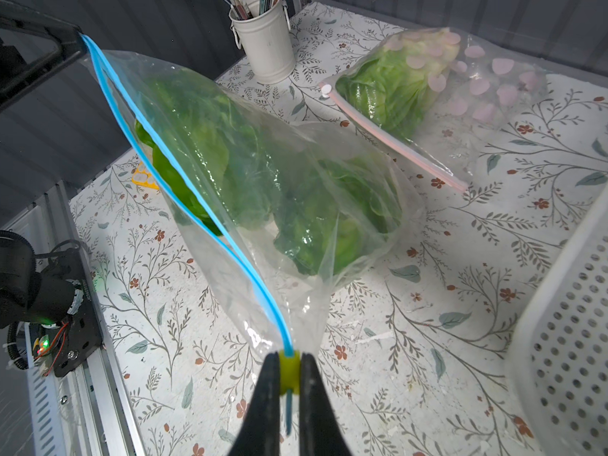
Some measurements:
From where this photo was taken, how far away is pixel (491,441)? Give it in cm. ~23.3 centimeters
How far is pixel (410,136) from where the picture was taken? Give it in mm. ~318 millimeters
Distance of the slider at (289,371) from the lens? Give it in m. ~0.088 meters
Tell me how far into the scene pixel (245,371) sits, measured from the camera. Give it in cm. ~30.0 centimeters
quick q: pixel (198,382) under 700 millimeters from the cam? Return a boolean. True
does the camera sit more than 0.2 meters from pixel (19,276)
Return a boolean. True
